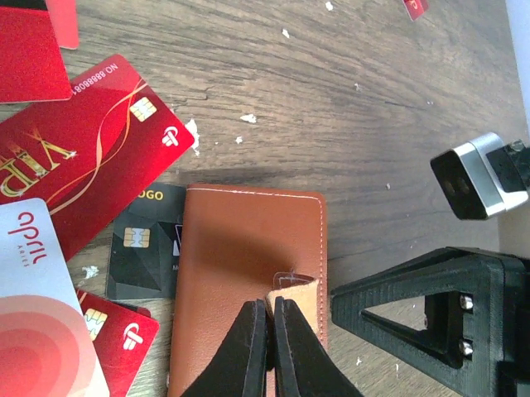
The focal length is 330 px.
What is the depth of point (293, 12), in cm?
22.9
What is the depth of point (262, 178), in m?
0.19
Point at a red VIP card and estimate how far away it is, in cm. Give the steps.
Position in the image: (84, 161)
Opposite edges: (27, 198), (148, 87)
Span in the image = √((148 − 27)² + (198 − 87)²) = 164 px
Physical span ≈ 7.3 cm
Distance = focal length × physical span ÷ span in the image = 330 × 7.3 ÷ 164 = 14.7 cm
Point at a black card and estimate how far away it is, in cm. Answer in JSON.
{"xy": [142, 249], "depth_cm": 14.7}
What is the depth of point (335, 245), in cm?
22.4
